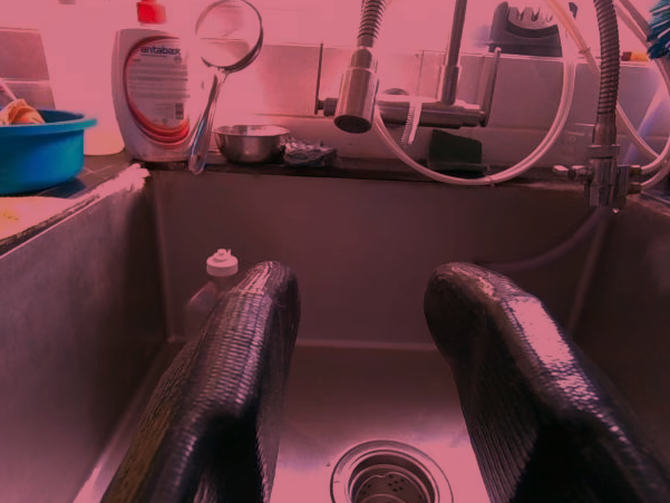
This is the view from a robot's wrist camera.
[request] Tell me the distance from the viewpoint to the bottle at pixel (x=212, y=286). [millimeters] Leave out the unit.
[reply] 422
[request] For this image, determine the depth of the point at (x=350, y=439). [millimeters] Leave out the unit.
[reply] 451
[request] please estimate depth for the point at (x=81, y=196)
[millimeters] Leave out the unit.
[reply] 358
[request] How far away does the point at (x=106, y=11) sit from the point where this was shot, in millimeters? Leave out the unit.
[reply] 451
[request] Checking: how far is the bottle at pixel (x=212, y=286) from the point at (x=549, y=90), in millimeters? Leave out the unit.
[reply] 432
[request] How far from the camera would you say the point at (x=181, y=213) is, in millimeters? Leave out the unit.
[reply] 504
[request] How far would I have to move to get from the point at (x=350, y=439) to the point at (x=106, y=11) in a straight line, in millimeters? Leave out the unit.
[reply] 500
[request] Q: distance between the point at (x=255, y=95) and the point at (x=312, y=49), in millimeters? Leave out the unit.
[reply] 82
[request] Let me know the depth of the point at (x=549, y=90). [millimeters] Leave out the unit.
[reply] 510
